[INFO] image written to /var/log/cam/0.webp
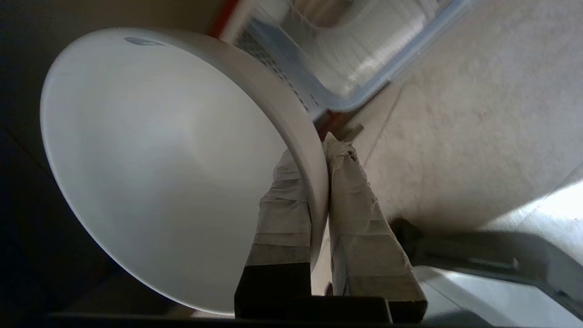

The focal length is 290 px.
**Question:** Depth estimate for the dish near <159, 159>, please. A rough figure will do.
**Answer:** about 5 inches

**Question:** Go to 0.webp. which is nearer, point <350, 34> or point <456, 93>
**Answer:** point <350, 34>

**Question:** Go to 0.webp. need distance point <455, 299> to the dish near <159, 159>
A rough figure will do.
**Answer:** about 19 inches

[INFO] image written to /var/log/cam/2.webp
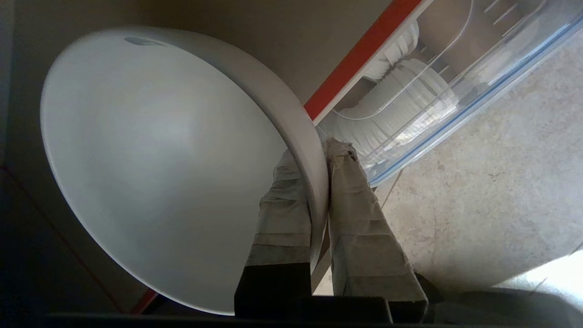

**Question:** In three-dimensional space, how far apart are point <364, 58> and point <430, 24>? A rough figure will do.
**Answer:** about 8 inches

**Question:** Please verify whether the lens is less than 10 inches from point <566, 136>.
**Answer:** no

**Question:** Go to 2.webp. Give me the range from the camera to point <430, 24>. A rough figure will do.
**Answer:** about 12 inches

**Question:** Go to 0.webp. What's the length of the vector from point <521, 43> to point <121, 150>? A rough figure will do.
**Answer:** about 24 inches

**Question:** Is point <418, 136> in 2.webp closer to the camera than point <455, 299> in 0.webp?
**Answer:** yes

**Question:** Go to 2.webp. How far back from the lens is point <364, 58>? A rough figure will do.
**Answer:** about 6 inches

